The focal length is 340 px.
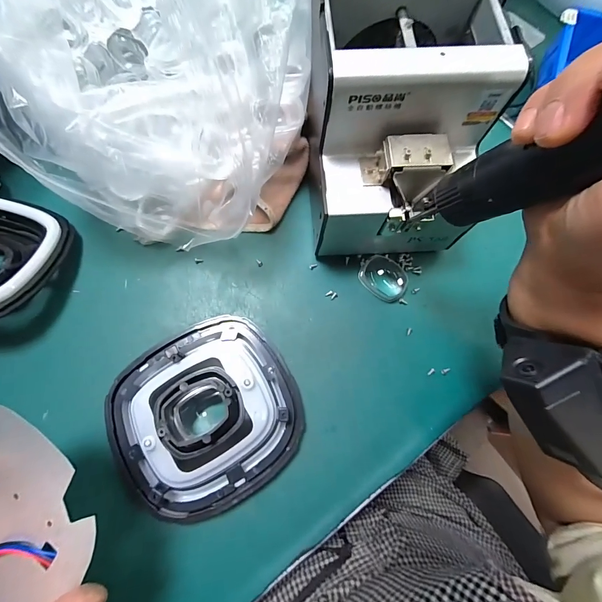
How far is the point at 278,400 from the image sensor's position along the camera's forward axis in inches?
10.73

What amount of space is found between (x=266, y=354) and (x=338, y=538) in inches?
6.50

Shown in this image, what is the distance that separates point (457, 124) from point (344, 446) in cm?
25.9

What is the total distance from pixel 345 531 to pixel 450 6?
0.425 m

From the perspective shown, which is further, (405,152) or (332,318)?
(332,318)

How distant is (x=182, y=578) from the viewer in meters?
0.245

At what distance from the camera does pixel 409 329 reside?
308 millimetres

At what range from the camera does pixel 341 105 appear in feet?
0.710

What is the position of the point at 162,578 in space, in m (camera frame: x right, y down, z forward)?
(-0.099, 0.196, 0.244)

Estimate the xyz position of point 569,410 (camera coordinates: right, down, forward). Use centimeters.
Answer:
(11.3, 4.6, 15.3)

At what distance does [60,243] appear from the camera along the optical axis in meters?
0.288

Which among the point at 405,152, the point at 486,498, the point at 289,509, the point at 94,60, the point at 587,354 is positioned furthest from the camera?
the point at 486,498

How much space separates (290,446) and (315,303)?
4.72 inches

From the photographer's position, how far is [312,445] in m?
0.282

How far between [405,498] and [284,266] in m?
0.292

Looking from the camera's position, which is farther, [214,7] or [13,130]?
[214,7]

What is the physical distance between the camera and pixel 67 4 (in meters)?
0.256

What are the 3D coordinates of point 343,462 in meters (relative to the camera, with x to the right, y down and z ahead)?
(0.032, 0.128, 0.279)

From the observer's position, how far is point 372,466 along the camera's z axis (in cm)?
27.9

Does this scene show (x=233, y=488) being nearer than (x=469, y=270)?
Yes

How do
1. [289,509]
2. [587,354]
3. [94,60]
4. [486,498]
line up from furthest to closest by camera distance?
[486,498] → [94,60] → [289,509] → [587,354]

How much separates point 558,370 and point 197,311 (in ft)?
0.827

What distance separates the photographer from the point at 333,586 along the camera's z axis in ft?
0.830
